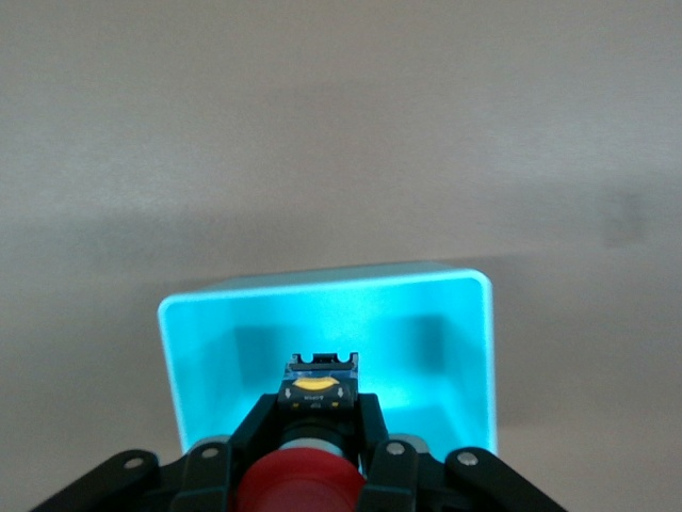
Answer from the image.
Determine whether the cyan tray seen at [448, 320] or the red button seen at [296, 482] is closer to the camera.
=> The nearer to the camera, of the cyan tray seen at [448, 320] and the red button seen at [296, 482], is the red button.
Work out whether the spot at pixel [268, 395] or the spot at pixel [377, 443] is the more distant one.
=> Of the two, the spot at pixel [268, 395] and the spot at pixel [377, 443], the farther is the spot at pixel [268, 395].
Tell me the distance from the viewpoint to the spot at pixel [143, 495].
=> The spot at pixel [143, 495] lies at roughly 97 millimetres from the camera.
